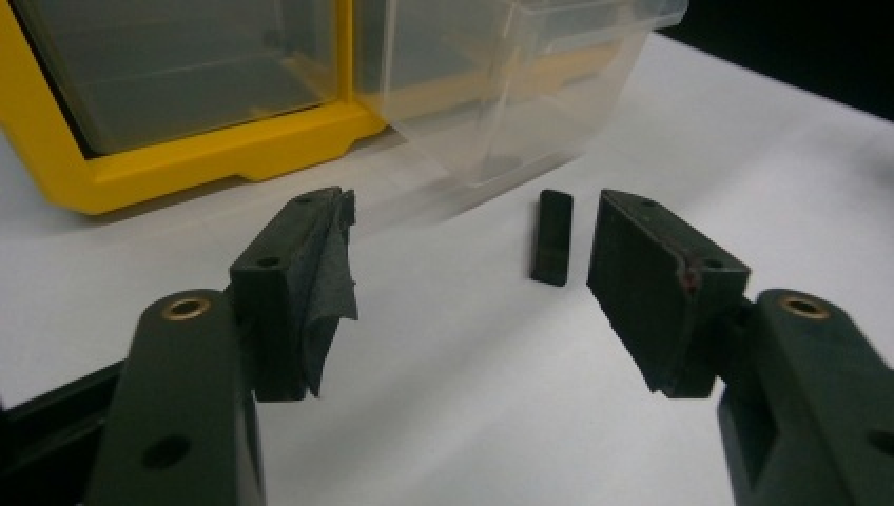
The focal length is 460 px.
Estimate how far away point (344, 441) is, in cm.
14.3
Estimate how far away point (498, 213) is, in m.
0.24
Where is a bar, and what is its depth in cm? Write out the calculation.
Position in the image: (551, 237)
Edge pixels: (533, 235), (571, 240)
Size in the image = √((571 − 533)² + (240 − 235)²) = 38 px
True size ≈ 1.8 cm
Distance from the camera = focal length × true size ÷ size in the image = 460 × 1.8 ÷ 38 = 21.8 cm
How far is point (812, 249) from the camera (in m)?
0.26
